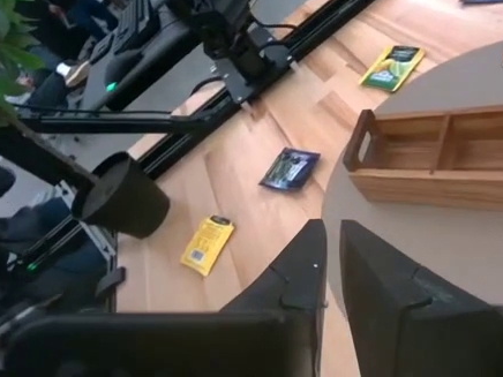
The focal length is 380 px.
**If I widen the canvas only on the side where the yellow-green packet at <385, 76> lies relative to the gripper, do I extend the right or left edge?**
Right.

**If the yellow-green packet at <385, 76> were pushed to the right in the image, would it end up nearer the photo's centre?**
No.

